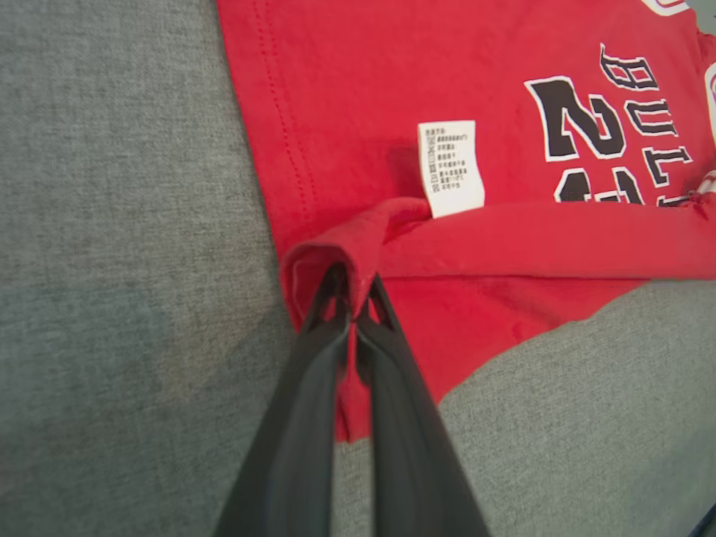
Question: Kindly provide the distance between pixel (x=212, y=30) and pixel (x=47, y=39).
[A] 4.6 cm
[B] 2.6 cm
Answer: A

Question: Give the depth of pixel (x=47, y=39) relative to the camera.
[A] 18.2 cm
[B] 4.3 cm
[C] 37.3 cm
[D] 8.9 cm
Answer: D

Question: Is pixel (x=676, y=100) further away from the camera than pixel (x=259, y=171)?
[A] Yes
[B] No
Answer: A

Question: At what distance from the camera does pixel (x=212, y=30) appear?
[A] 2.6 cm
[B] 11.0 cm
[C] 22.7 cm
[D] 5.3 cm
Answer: B

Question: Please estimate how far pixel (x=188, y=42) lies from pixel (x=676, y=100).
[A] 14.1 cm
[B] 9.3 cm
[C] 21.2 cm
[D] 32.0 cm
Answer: D

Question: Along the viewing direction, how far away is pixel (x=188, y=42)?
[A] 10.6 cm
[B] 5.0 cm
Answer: A

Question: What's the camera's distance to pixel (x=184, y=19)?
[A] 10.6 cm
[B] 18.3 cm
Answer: A

